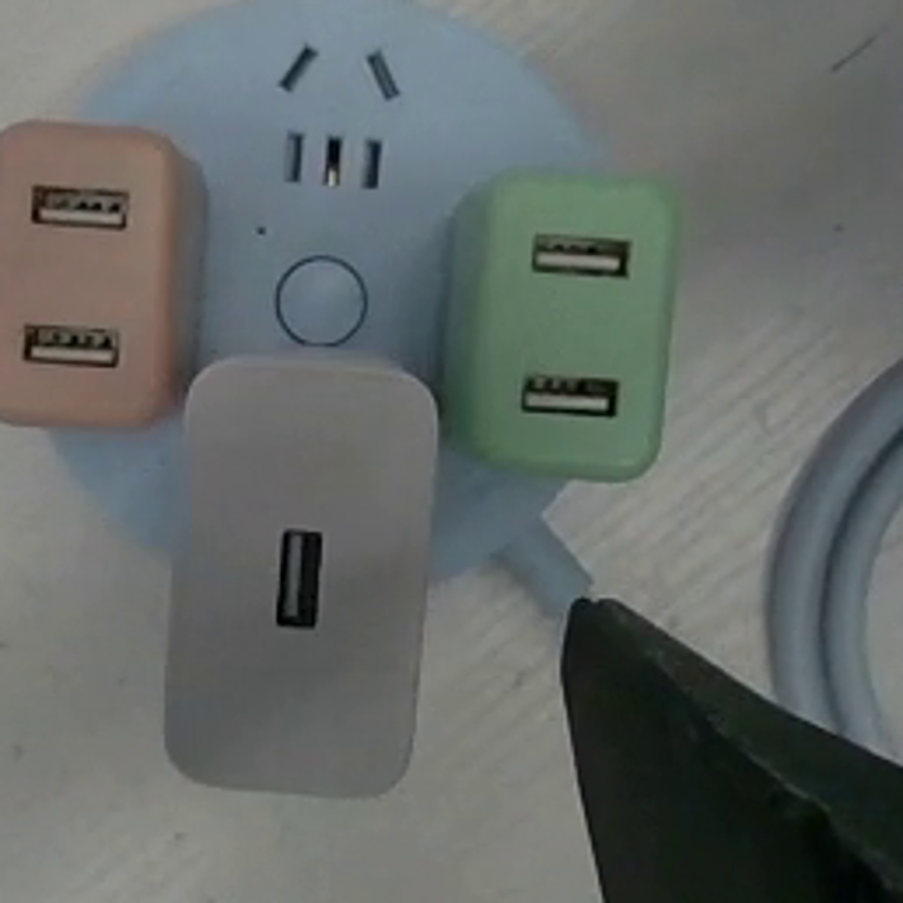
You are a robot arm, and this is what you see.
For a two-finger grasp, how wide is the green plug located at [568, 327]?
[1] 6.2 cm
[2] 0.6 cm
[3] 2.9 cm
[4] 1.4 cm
[3]

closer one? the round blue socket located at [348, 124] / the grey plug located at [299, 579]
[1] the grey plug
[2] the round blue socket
[1]

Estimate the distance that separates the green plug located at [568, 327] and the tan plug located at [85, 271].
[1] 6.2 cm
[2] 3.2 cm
[1]

